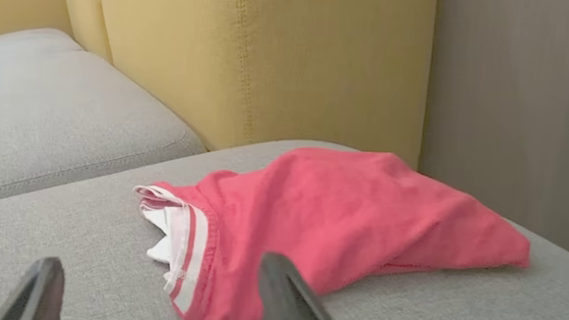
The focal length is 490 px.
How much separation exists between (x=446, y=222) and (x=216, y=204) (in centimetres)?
13.6

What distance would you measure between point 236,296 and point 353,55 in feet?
1.678

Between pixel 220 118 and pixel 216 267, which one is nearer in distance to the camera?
pixel 216 267

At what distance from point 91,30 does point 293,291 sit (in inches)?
73.24

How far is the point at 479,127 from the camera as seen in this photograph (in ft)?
2.462

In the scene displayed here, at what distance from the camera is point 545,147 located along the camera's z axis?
2.200 feet

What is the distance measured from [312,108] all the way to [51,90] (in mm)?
544

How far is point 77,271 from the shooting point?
11.68 inches

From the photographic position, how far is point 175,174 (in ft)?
1.556

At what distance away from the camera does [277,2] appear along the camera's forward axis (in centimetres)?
64.3

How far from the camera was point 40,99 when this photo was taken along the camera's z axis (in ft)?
2.773

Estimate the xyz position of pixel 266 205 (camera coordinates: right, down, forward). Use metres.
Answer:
(-0.011, 0.029, 0.313)

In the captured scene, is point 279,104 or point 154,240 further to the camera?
point 279,104

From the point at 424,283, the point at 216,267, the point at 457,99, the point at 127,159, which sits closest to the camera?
the point at 216,267

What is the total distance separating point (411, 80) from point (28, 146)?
54.9cm

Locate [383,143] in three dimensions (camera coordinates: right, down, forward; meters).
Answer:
(0.138, -0.020, 0.779)

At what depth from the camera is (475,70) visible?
2.421ft

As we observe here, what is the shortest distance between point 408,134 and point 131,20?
0.732m

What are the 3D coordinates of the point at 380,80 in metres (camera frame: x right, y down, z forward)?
(0.124, -0.106, 0.739)

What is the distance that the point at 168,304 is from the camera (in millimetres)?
268

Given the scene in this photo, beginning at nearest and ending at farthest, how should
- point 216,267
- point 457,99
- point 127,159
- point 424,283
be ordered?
point 216,267 → point 424,283 → point 127,159 → point 457,99

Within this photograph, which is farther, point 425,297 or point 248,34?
point 248,34

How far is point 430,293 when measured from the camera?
0.293 meters
